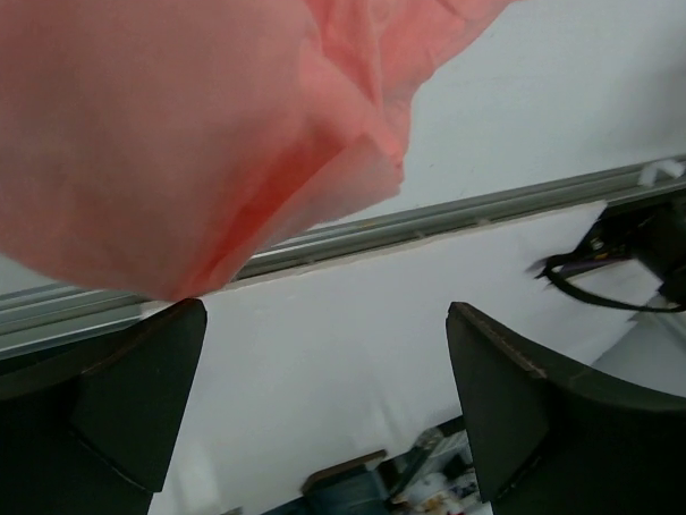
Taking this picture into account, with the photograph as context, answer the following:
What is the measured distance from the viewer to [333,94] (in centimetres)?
17.9

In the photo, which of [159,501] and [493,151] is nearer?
[493,151]

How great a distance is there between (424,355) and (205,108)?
1.359 feet

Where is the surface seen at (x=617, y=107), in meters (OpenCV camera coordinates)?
(0.202, -0.110, 0.326)

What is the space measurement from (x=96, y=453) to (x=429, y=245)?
287 mm

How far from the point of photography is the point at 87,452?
8.3 centimetres

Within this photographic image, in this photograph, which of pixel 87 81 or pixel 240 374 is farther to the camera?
pixel 240 374

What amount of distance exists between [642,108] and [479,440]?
0.337 meters

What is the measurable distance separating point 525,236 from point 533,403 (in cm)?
34.2

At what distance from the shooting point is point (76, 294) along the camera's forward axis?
0.801 feet

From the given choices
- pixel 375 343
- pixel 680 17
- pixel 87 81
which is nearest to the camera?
pixel 87 81

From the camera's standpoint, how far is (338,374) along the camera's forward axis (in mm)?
455

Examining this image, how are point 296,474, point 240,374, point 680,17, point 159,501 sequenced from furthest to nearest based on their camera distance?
point 296,474 → point 159,501 → point 240,374 → point 680,17

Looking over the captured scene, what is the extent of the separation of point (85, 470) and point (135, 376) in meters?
0.023

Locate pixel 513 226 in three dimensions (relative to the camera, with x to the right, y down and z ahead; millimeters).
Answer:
(143, -26, 376)

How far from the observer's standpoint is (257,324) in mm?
328

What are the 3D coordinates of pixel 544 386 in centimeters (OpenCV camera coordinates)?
(3.6, 2.3, 7.9)

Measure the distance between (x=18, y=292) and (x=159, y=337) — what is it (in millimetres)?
164

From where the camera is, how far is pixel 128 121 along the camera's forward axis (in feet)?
0.529

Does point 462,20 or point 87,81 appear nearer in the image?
point 87,81

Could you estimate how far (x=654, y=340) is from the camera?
816 millimetres

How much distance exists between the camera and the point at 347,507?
102.7 cm

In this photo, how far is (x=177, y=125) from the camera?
16.5cm
